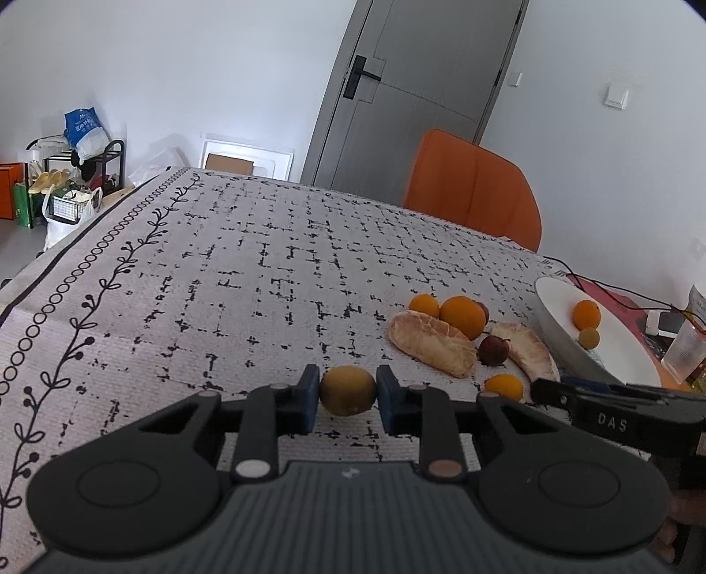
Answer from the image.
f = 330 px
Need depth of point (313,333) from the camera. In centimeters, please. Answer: The camera is 21.4 centimeters from point (313,333).
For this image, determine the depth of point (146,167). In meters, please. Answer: Close to 1.230 meters.
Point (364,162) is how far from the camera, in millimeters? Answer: Roughly 1625 millimeters from the viewpoint.
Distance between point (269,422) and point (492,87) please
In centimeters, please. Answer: Roughly 198.2 centimeters.
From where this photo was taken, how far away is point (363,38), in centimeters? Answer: Maybe 123.3 centimeters.
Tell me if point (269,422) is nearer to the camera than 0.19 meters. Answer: Yes
